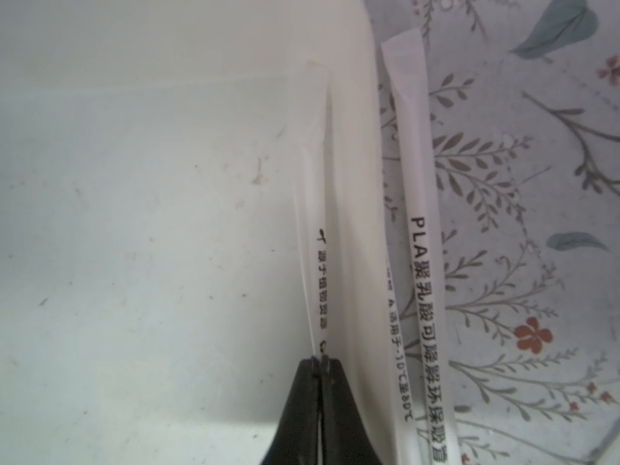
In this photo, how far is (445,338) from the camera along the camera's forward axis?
10.5 centimetres

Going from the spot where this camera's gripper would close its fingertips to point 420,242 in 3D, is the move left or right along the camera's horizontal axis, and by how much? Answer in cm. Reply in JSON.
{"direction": "right", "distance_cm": 4.0}

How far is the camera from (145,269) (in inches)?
3.99

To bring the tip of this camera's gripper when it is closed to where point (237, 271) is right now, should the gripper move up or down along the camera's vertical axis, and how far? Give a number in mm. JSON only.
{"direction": "up", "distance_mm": 36}

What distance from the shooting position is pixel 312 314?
0.106 metres

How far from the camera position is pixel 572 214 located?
3.96 inches

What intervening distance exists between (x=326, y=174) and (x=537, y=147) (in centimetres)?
8.5

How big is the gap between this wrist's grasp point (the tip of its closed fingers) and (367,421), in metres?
0.035

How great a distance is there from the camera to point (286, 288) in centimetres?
10.4

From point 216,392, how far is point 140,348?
0.033 metres

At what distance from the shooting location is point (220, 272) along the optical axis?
0.332 ft

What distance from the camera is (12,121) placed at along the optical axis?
10.5 centimetres

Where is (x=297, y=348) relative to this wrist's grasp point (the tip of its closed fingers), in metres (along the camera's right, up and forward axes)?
(-0.009, 0.006, 0.011)

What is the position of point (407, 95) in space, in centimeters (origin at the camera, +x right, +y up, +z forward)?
(3.8, 5.0, 10.1)

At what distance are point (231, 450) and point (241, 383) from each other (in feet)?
0.086

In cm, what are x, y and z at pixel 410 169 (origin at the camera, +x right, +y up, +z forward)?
(4.0, 2.3, 10.1)

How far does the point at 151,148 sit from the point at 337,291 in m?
0.088

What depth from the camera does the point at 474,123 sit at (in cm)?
10.1

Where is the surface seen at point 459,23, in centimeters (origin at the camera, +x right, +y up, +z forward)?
(6.0, 7.7, 10.0)

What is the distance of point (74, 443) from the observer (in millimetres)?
105

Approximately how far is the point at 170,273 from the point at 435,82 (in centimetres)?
12.5

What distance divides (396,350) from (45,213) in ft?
0.482
